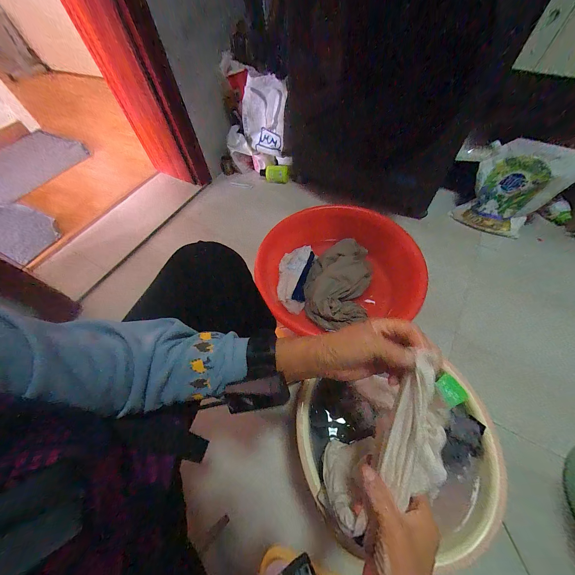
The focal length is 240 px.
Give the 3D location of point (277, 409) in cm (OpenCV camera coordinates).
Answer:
(-2.8, 34.3, 68.1)

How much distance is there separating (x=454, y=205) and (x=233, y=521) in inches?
48.41

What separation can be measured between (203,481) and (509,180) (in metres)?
1.328

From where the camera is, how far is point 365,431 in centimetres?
43.5

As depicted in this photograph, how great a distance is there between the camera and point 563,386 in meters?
0.663

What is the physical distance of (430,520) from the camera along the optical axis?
259 millimetres

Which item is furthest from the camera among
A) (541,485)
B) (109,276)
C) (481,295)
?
(109,276)

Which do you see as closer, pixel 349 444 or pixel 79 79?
pixel 349 444

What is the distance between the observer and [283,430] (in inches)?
25.82

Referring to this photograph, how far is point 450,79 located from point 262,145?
71.4 cm

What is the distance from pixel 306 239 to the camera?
34.93 inches

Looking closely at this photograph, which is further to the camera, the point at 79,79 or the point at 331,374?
the point at 79,79

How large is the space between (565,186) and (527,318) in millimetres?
437

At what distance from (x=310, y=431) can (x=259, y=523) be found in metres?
0.307

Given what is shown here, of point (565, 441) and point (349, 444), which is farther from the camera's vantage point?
point (565, 441)

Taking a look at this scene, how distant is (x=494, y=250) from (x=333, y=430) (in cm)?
91.0

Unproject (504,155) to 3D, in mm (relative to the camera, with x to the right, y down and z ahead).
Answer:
(728, -444, 819)

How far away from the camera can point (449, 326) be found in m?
0.803

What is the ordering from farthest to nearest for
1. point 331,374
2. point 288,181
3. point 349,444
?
1. point 288,181
2. point 349,444
3. point 331,374

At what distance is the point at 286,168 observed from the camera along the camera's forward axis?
1162 mm

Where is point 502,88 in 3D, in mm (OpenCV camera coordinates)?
(627, -579, 710)

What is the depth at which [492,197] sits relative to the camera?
889 mm

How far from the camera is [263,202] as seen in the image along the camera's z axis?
127.7 cm
